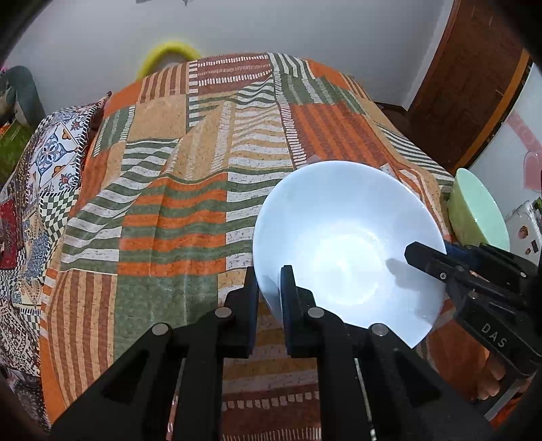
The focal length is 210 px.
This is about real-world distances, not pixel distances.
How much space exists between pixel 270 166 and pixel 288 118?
121 millimetres

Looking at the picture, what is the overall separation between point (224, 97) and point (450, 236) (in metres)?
0.46

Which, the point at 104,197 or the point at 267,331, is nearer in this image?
the point at 267,331

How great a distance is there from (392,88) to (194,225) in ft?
7.05

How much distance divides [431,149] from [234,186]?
209.8 cm

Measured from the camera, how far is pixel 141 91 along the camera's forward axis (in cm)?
35.0

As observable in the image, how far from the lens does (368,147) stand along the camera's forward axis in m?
0.27

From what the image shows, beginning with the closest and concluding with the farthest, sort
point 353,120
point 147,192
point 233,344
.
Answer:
point 233,344 < point 147,192 < point 353,120

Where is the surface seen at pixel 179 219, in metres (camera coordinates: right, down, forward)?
(-0.090, 0.000, 0.189)

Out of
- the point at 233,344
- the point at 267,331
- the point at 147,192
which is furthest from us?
the point at 147,192

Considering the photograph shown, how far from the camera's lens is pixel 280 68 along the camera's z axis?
39.4 centimetres

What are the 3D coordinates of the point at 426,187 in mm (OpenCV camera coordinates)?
(211, -43, 223)

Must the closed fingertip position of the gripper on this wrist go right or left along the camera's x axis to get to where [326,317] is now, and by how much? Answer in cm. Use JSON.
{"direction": "right", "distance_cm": 2.2}

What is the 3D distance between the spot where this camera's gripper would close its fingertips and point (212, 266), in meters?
0.06

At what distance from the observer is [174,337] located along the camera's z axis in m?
0.06

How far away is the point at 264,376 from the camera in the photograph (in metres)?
0.12

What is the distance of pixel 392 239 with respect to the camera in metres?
0.16

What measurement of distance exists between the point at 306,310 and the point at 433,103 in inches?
87.33

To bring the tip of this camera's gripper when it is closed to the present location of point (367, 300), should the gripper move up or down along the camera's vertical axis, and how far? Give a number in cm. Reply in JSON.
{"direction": "down", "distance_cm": 3.1}

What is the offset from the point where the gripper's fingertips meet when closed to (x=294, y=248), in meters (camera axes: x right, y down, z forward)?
(0.017, -0.013, 0.023)

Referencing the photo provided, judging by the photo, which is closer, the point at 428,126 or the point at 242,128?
the point at 242,128

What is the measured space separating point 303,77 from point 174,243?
17.45 inches

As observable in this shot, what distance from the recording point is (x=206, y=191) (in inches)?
8.26

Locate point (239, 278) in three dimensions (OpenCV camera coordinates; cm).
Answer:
(-2.6, 4.7, 16.1)

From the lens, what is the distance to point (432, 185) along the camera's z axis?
22.7 cm

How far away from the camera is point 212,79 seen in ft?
1.25

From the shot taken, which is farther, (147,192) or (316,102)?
(316,102)
